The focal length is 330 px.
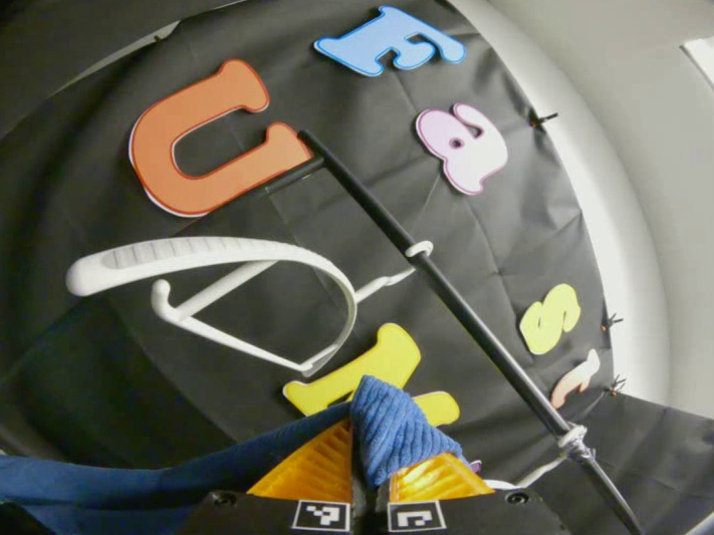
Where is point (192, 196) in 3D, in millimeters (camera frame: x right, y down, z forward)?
(-268, -131, 461)

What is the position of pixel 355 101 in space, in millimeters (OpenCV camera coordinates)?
(-5, -357, 537)

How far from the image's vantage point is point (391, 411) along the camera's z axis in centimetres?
11.9

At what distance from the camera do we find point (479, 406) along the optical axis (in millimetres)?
645

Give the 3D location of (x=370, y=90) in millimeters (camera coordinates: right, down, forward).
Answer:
(22, -393, 541)

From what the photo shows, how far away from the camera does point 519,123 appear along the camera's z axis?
2.176ft

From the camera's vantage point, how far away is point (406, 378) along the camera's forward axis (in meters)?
0.57

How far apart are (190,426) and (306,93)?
74.9 cm

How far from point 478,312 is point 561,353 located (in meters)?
0.36

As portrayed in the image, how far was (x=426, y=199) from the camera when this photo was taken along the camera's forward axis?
0.59 metres

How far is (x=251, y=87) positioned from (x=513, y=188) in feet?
1.97

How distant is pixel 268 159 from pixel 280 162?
2.1cm

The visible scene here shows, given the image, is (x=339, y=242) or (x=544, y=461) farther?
(x=544, y=461)

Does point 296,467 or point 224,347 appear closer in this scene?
point 296,467

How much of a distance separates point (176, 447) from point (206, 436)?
8.7cm

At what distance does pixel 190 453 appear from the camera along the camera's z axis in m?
0.49

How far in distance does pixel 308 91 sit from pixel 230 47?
19.7cm

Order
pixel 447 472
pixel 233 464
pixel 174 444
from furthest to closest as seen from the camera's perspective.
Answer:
pixel 174 444 → pixel 233 464 → pixel 447 472

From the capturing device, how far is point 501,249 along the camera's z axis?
656mm

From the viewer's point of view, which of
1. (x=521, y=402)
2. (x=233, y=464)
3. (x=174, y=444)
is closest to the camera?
(x=233, y=464)

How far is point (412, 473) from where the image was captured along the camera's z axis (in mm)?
84

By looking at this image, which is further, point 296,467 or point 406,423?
point 406,423

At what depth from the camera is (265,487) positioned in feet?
0.25
